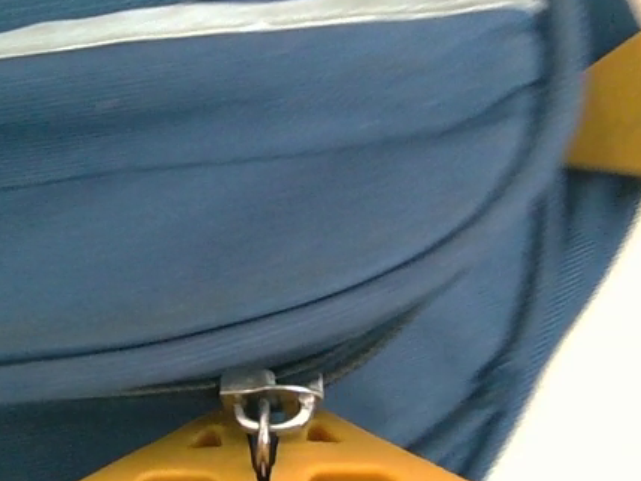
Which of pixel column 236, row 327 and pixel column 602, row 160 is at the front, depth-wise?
Pixel column 236, row 327 is in front.
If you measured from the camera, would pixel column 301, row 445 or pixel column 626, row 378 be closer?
Pixel column 301, row 445 is in front.
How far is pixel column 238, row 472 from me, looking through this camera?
Estimated at 7.0 cm.
